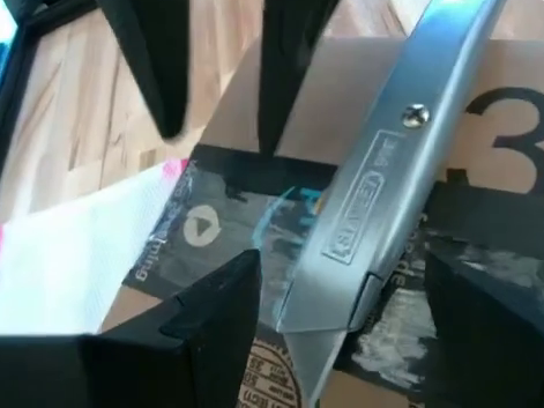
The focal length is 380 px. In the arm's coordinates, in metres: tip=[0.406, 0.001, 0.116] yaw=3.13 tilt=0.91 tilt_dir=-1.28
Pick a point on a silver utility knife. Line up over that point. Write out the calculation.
Silver utility knife: pixel (386, 176)
Going straight down, the gripper lands at: (350, 277)
Error right in the image ≈ 0.016 m
Error up in the image ≈ 0.032 m
Image right, in the arm's axes = (cos(yaw), sin(yaw)) = (cos(3.13), sin(3.13)) = (-1.000, 0.012)
Image up, in the arm's axes = (-sin(yaw), cos(yaw)) = (-0.012, -1.000)
Move = error right × image right + error up × image up = 0.016 × (-1.000, 0.012) + 0.032 × (-0.012, -1.000) = (-0.016, -0.032) m
Target = tip + move = (0.406, 0.001) + (-0.016, -0.032) = (0.390, -0.031) m
Length of the move = √((-0.016)² + (-0.032)²) = 0.036 m
Lined up to begin with (within 0.02 m)? 0.036 ≥ 0.02, so no
